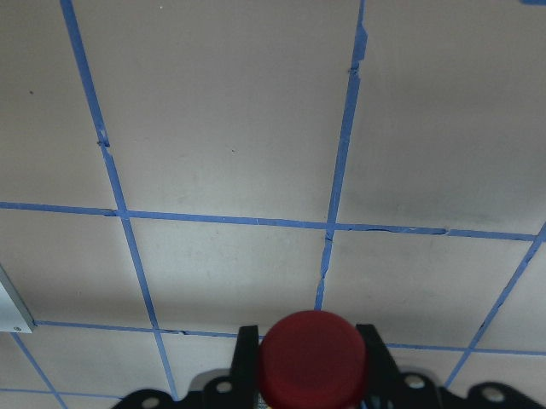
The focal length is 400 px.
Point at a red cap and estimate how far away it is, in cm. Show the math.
Position in the image: (311, 351)
Endpoints: (259, 360), (365, 360)
Apparent size = 365 - 259 = 106 px
Physical size ≈ 3.4 cm
Distance from the camera = focal length · physical size / apparent size = 400 · 3.4 / 106 = 12.8 cm
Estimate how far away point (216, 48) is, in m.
0.333
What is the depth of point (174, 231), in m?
0.470
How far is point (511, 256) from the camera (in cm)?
46.9
